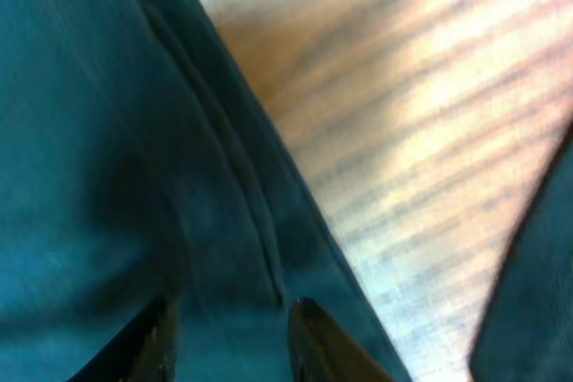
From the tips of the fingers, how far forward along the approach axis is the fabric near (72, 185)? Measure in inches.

1.0 inches

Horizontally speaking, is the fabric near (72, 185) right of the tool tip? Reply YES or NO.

NO

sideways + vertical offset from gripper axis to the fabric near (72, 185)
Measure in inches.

left 1.7 inches, up 0.9 inches

